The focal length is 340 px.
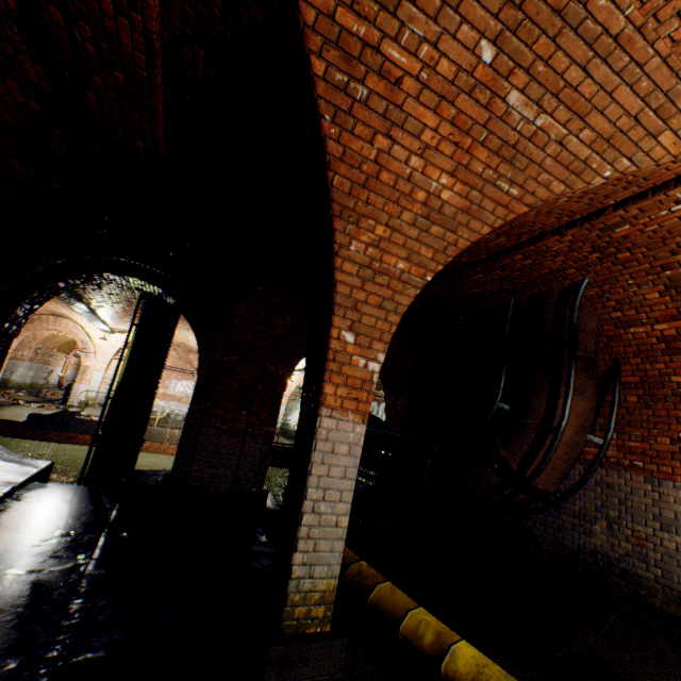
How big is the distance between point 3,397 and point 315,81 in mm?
25858

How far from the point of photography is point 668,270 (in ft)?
13.3

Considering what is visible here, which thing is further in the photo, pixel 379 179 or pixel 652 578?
pixel 652 578

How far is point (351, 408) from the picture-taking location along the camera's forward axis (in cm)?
290

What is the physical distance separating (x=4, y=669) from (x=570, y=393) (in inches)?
244

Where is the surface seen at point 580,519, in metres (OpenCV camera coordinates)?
(3.74, 2.79, 5.30)

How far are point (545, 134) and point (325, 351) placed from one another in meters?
2.38

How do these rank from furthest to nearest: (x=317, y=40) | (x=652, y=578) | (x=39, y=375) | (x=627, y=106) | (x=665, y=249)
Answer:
(x=39, y=375) → (x=652, y=578) → (x=665, y=249) → (x=627, y=106) → (x=317, y=40)

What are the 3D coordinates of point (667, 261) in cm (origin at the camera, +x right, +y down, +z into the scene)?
(381, -92, 397)

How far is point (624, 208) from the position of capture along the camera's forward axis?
10.9 ft

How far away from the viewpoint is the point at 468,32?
2090 mm

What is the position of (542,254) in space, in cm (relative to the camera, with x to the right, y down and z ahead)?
(256, -109, 432)

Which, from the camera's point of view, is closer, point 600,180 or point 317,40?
point 317,40

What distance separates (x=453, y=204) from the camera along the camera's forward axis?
9.41ft

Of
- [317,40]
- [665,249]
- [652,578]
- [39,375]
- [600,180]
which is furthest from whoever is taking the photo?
[39,375]

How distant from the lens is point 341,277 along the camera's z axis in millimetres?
2838

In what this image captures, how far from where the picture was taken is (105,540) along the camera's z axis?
15.3 feet

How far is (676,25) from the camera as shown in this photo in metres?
2.00

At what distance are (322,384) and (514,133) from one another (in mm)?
2421

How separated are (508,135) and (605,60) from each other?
0.64 meters

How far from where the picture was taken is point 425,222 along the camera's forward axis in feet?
9.50

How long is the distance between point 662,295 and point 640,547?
3386 millimetres

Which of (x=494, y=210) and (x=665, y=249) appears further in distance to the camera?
(x=665, y=249)
